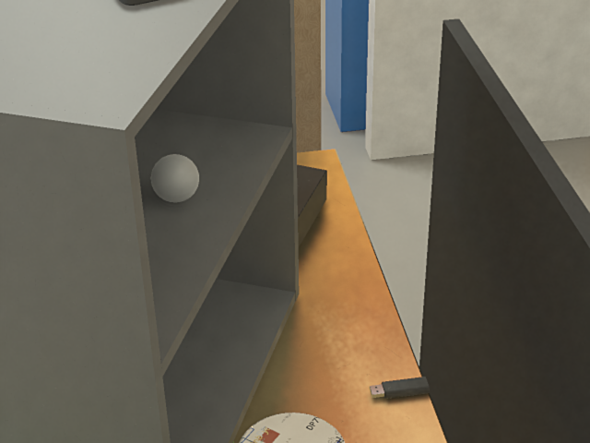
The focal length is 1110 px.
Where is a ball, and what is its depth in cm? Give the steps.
Pixel: (174, 178)
Edge pixels: (151, 178), (198, 178)
Apparent span = 198 - 151 = 47 px
Physical span ≈ 3.8 cm
Depth = focal length · physical span / apparent span = 1110 · 3.8 / 47 = 89.7 cm
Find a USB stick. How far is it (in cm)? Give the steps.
Pixel: (400, 388)
Edge pixels: (370, 392), (427, 384)
Apparent span = √((427 - 370)² + (392 - 384)²) = 58 px
Physical span ≈ 5.4 cm
Depth = focal length · physical span / apparent span = 1110 · 5.4 / 58 = 103.3 cm
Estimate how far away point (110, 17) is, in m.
0.765
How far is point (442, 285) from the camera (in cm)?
145.9
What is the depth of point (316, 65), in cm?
147.8
